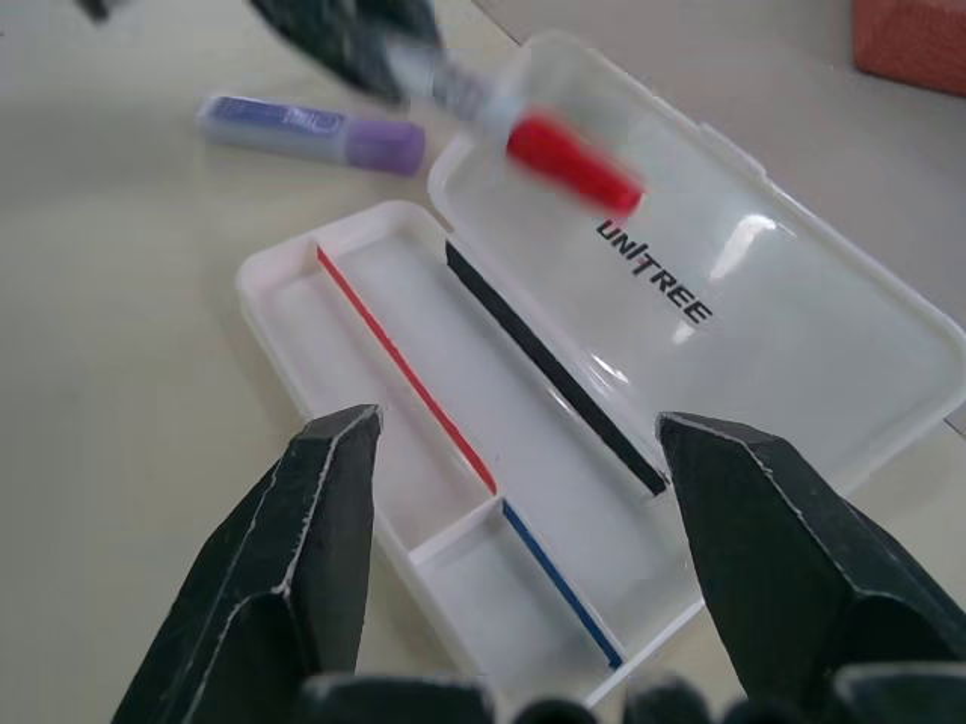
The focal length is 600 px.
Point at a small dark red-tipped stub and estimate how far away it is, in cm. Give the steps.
Pixel: (541, 144)
Edges: (515, 129), (641, 198)
Apparent span = sqrt((641 - 515)**2 + (198 - 129)**2) = 144 px
Actual span ~ 3.7 cm
Distance from the camera = focal length * actual span / apparent span = 600 * 3.7 / 144 = 15.4 cm
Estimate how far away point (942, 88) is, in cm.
34.6
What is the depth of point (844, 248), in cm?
17.8
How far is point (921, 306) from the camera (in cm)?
16.8
